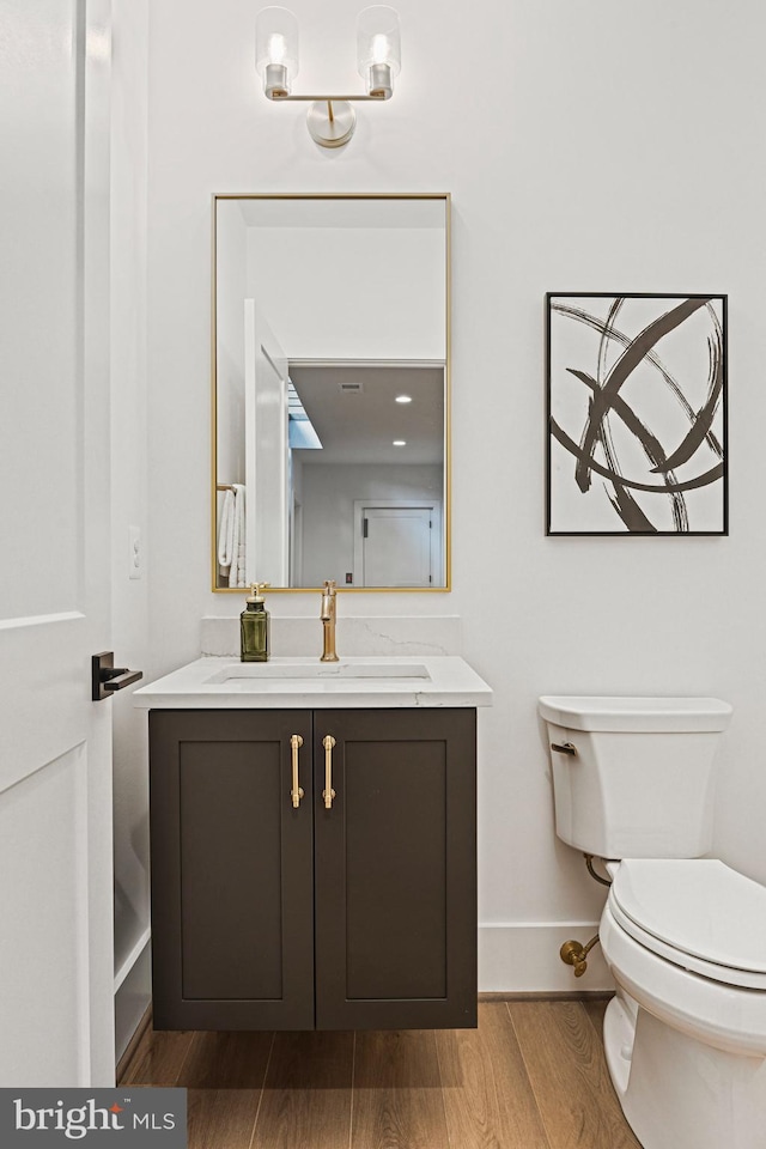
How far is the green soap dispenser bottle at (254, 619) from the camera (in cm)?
196.1
